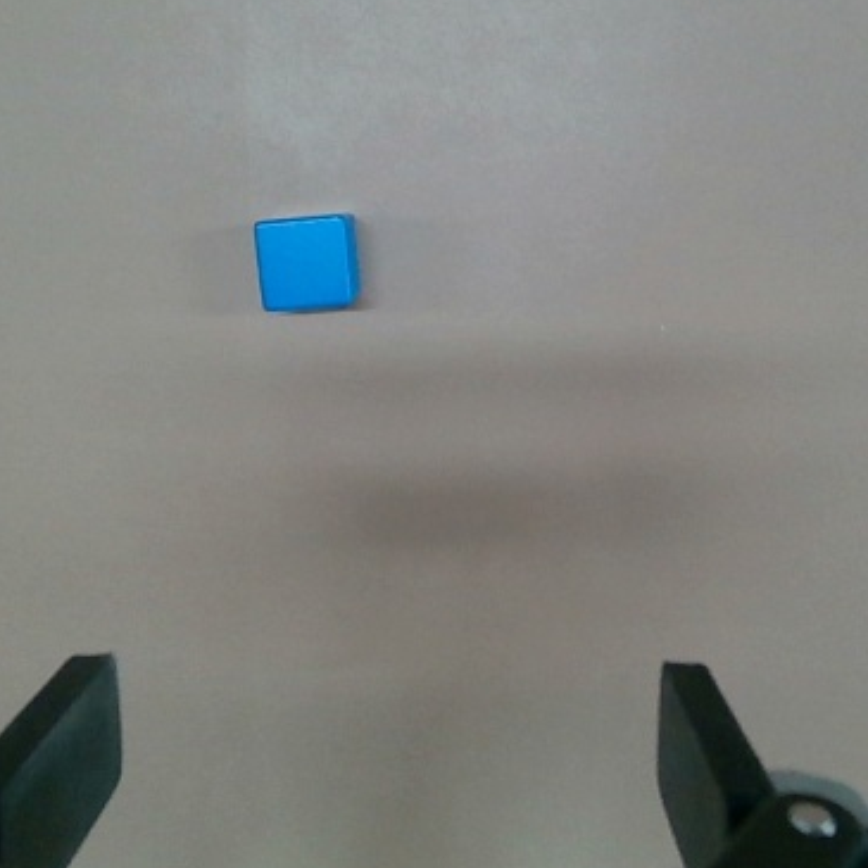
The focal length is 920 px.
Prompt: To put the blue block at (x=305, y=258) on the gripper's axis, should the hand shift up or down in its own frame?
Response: up

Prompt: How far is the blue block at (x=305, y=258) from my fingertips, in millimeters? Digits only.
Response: 363

